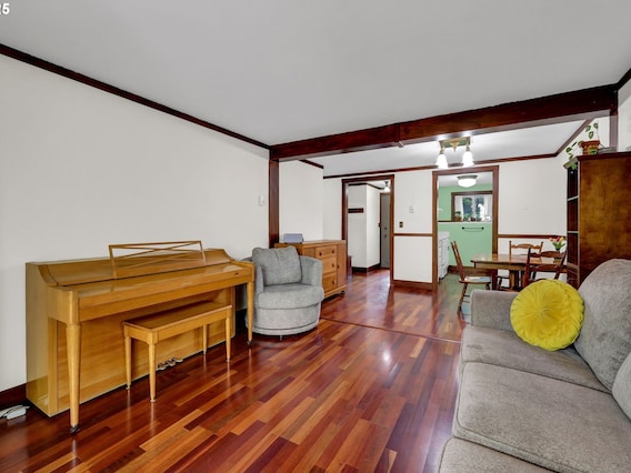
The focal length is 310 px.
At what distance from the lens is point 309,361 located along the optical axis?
2539mm

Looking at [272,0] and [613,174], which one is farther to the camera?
[613,174]

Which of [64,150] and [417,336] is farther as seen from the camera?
[417,336]

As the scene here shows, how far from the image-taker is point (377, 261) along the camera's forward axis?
7.75 m

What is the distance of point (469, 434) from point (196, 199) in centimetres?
287

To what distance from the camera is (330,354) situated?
266cm

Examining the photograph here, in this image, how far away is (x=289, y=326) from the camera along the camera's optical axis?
3.04m

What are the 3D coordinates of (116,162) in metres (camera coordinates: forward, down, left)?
(2.44, -0.59, 1.58)

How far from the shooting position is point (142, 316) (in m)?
2.28

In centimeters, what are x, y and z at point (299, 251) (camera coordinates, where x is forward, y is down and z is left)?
(404, 20, 21)

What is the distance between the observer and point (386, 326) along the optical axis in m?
3.38

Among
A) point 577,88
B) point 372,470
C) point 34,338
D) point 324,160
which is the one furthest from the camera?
point 324,160

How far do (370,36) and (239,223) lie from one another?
243 cm

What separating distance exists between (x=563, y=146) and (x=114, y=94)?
5.26 metres

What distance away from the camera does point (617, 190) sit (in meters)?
2.19

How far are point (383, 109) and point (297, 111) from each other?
81 centimetres

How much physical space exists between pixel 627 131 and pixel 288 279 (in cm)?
314

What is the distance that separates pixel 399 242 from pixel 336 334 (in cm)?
302

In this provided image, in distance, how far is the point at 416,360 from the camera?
255 centimetres

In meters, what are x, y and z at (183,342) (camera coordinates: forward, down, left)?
(2.60, 0.90, 1.12)

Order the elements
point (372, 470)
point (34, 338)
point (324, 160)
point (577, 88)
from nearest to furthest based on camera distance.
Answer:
1. point (372, 470)
2. point (34, 338)
3. point (577, 88)
4. point (324, 160)

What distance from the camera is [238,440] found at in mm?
1604
